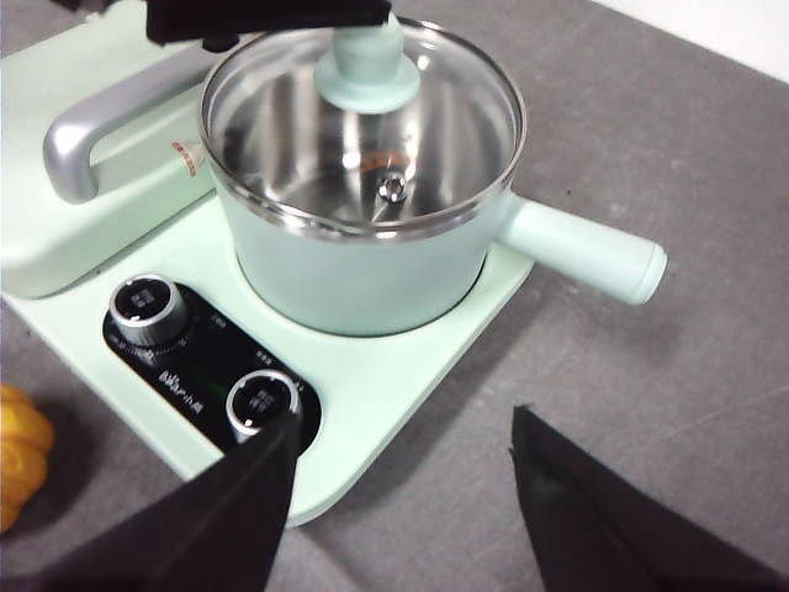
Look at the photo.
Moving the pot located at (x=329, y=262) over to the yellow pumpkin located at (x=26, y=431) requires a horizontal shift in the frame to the left.
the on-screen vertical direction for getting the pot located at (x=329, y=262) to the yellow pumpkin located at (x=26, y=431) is down
